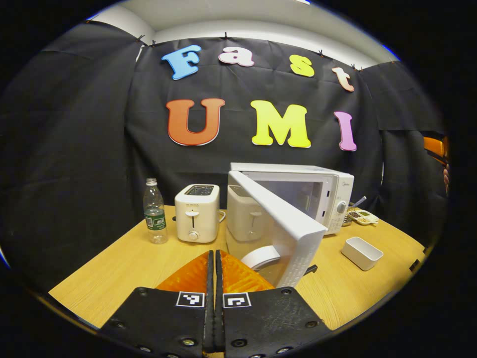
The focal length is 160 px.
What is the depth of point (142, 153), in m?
0.73
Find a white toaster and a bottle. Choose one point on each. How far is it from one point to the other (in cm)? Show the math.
White toaster: at (198, 198), depth ≈ 41.9 cm
Bottle: at (153, 200), depth ≈ 38.7 cm
Gap in the image plane ≈ 11.4 cm
Depth gap = 41.9 - 38.7 = 3.2 cm
Straight-line distance = sqrt(gap in the image plane^2 + depth gap^2) = sqrt(11.4^2 + 3.2^2) = 11.8 cm
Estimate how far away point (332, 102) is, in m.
0.70
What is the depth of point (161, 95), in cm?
70.7
